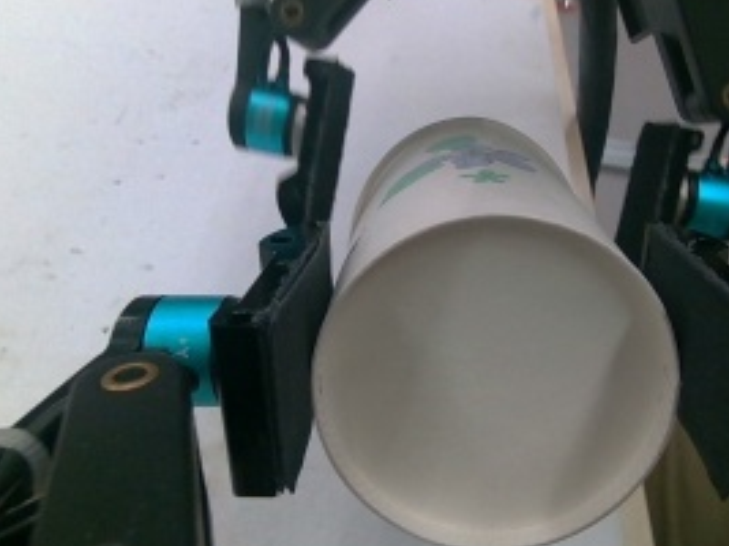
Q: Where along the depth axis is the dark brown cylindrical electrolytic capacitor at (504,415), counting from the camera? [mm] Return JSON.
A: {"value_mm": null}
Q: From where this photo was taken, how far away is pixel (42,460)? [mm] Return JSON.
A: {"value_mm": 69}
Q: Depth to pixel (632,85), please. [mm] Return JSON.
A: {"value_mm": 1192}
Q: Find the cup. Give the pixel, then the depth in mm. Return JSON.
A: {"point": [498, 394], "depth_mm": 85}
